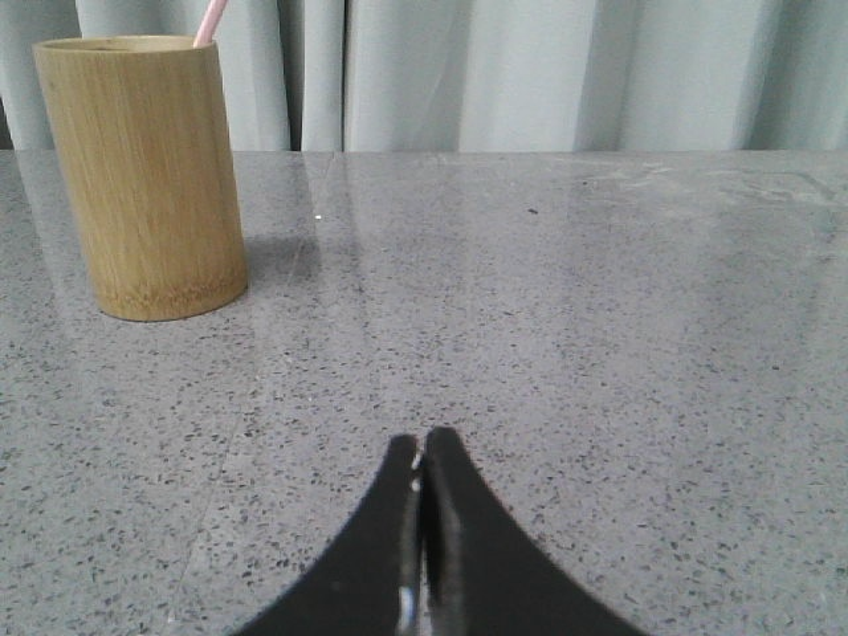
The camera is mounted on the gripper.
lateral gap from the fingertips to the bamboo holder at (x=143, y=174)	left by 13 cm
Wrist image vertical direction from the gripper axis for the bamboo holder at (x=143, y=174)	up
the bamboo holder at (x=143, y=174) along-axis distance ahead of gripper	20 cm
